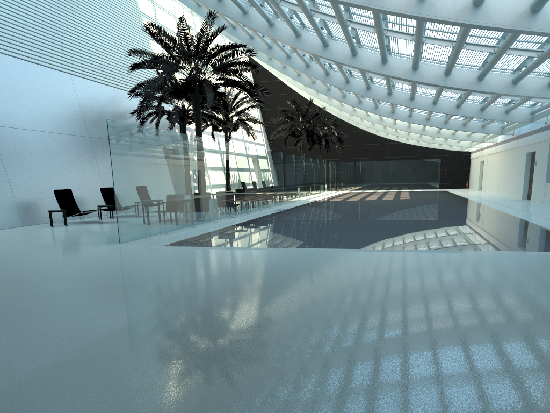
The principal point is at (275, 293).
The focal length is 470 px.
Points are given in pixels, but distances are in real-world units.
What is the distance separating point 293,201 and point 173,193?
14781 millimetres

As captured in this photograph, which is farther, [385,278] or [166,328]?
[385,278]

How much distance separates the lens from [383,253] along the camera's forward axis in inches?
331

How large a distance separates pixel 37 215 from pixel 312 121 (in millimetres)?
23697

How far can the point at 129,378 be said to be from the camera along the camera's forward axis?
3317 mm

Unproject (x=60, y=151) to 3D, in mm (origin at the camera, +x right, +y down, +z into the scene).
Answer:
(-8139, -5407, 17807)

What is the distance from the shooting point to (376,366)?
134 inches

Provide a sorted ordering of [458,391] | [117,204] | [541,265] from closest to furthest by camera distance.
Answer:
[458,391] → [541,265] → [117,204]

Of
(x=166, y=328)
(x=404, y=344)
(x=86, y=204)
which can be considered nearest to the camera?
(x=404, y=344)

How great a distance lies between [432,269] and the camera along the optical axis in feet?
22.5

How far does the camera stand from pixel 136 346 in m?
3.95

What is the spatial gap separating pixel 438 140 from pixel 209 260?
110 feet

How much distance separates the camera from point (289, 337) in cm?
407

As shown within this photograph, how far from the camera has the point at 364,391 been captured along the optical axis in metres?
3.02

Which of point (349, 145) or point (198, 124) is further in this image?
point (349, 145)

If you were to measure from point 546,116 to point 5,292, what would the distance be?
1842 centimetres

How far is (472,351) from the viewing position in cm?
365

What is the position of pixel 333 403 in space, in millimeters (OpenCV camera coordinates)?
(362, 671, 2880)

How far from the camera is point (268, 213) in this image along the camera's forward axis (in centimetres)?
1894

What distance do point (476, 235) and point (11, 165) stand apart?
14404mm

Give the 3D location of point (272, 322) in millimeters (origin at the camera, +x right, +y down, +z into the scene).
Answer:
(-23, 276, 4523)

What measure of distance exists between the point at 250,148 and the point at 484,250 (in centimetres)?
1266

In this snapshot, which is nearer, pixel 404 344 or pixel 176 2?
pixel 404 344
